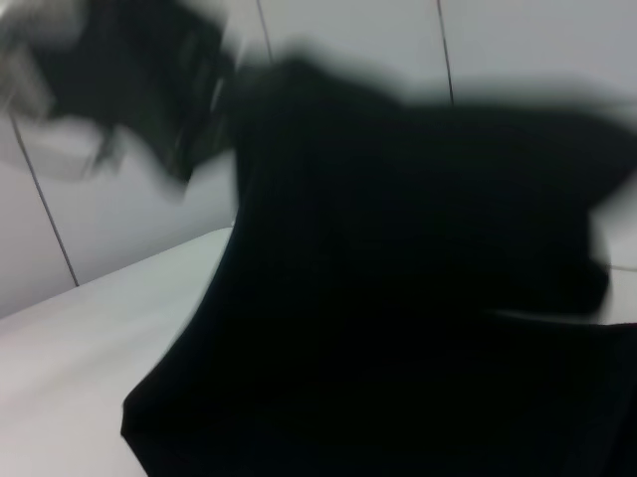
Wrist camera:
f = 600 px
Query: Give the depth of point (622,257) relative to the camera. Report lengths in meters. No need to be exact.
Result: 0.47
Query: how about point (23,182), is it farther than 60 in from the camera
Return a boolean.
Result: false
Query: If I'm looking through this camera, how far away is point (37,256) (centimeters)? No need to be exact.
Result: 79
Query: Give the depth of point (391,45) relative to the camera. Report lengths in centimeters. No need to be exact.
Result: 111
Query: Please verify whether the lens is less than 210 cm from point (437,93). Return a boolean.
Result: true
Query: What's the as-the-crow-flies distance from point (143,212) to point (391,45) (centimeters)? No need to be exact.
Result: 55
